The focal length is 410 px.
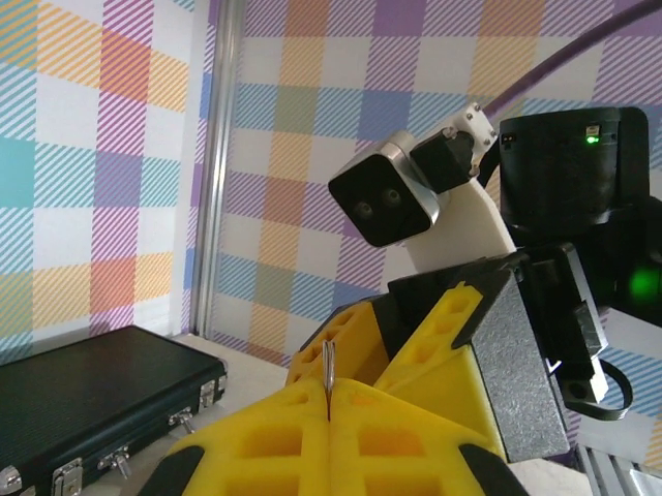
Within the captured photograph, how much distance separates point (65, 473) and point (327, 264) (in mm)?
507

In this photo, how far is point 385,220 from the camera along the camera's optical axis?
0.18 m

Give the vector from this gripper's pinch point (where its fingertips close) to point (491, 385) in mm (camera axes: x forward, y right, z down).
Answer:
(18, 45, 2)

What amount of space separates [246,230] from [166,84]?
309 mm

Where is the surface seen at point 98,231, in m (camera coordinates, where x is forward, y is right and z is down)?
(0.641, -0.359, -0.028)

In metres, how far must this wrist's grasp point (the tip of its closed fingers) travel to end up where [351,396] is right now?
0.01

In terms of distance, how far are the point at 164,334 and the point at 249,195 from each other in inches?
12.98

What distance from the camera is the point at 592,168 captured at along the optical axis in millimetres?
193

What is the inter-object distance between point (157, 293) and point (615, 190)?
756 millimetres

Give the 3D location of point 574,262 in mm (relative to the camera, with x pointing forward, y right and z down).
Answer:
(154, 95, 5)

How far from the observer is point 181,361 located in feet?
1.87

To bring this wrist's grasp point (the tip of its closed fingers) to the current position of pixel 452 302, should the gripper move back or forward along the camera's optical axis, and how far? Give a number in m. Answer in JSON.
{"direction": "forward", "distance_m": 0.048}

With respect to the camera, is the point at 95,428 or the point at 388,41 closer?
the point at 95,428

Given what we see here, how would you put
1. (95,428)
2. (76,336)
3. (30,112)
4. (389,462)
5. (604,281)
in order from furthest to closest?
1. (76,336)
2. (30,112)
3. (95,428)
4. (604,281)
5. (389,462)

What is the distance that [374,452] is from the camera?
73 mm

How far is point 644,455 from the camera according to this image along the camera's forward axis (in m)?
0.59

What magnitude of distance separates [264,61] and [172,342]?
54.7 cm

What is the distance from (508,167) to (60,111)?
0.59 m

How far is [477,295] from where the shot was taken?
13.6cm

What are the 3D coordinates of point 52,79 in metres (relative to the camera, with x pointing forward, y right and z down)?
(0.535, -0.363, -0.227)

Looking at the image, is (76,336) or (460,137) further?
(76,336)

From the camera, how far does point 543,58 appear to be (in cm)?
59.8

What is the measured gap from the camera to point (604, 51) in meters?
0.57

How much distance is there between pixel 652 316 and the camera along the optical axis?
0.21 meters

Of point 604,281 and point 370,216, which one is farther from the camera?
point 604,281

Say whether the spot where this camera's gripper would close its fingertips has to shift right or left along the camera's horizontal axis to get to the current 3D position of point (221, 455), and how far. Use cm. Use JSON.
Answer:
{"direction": "left", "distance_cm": 1.7}

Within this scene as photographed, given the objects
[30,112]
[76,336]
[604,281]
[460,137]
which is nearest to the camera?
[460,137]
